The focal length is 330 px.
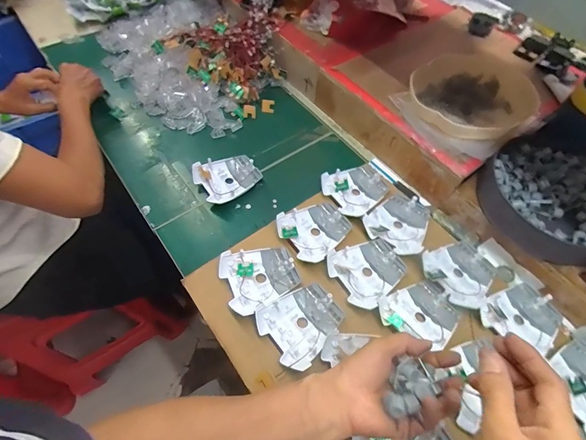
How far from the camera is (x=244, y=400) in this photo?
1.149ft

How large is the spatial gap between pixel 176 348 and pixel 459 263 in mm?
955

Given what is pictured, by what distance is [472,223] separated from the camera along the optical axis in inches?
21.60

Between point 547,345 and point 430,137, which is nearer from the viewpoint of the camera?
point 547,345

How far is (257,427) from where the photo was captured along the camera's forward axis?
0.324 metres

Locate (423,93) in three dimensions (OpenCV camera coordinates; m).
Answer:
(0.233, -0.225, 0.592)

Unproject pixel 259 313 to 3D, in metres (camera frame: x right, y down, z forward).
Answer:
(-0.047, 0.131, 0.463)

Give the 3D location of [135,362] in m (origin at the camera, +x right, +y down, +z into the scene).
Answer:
(-0.508, 0.458, 1.068)

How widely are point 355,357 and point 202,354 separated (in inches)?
36.09

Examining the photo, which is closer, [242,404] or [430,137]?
[242,404]

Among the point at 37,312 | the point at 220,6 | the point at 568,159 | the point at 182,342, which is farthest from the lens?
the point at 182,342

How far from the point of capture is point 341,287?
1.640 ft

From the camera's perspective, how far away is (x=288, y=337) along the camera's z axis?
457mm

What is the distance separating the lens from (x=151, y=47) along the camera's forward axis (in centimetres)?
71.7

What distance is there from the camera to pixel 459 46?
72.7 centimetres

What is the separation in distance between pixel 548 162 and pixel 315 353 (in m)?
0.486

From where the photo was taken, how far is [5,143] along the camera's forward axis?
41.7cm

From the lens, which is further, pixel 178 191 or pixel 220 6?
pixel 220 6

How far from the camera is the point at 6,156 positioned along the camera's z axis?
41.2 centimetres

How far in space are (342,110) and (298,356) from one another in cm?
47.1

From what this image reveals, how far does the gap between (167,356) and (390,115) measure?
1.008 meters

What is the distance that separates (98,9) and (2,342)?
781mm

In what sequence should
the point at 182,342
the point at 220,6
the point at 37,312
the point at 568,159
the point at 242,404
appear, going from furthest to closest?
1. the point at 182,342
2. the point at 220,6
3. the point at 37,312
4. the point at 568,159
5. the point at 242,404
